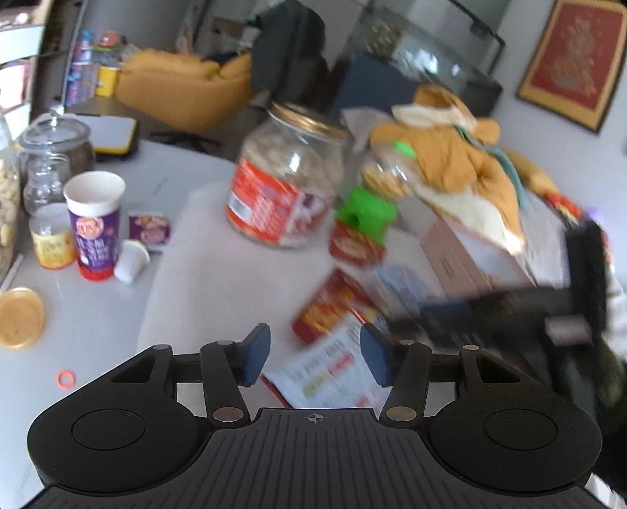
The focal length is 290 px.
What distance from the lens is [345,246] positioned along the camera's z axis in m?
0.360

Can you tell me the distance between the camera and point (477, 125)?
1115 millimetres

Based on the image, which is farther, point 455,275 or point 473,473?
point 455,275

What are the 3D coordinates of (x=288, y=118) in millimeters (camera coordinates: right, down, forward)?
(-25, -136, 260)

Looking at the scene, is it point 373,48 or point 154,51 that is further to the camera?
point 373,48

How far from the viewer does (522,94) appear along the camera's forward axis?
4.137ft

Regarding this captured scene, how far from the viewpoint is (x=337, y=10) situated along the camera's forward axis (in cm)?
326.9

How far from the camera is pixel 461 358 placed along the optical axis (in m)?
0.084

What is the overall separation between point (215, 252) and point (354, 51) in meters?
1.567

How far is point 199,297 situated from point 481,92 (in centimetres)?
211.6

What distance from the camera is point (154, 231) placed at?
0.417m

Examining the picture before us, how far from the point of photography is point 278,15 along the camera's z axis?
0.903m

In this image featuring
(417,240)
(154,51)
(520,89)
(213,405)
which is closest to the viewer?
(213,405)

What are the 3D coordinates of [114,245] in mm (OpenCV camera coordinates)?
(-256, -17, 312)

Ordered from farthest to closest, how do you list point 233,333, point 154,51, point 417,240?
point 154,51, point 417,240, point 233,333

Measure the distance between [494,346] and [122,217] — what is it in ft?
1.747

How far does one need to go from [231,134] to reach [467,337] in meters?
2.395

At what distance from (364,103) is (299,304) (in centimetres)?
144.4

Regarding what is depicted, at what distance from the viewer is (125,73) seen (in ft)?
3.204

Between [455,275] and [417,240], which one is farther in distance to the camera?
[417,240]

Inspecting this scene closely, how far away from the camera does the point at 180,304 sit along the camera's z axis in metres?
0.213

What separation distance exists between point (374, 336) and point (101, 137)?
2.443ft

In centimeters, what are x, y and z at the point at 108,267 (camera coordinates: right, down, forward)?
(-26.9, 1.1, 31.6)
